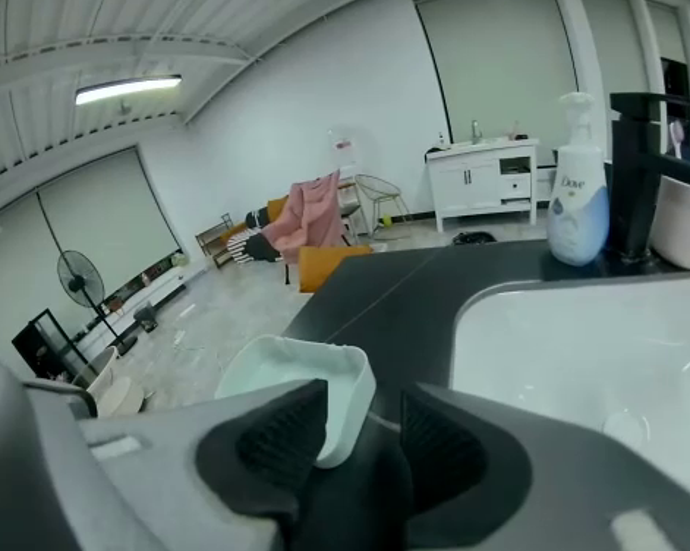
tray (x, y) ... (311, 365)
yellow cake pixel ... not in view
